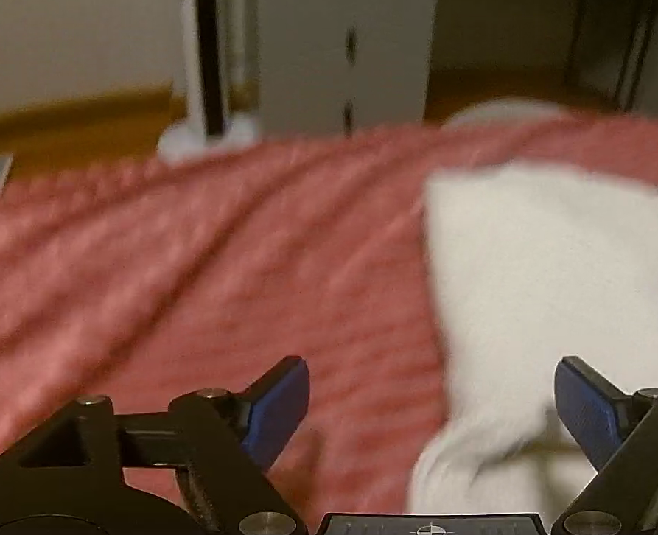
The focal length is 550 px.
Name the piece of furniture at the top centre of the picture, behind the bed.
a light grey drawer cabinet
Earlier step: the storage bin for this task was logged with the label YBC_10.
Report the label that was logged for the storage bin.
YBC_10
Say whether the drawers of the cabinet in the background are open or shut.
The drawers are shut.
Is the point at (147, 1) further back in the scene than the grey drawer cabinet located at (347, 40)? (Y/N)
Y.
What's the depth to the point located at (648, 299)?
21.6cm, roughly.
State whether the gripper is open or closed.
The gripper is open.
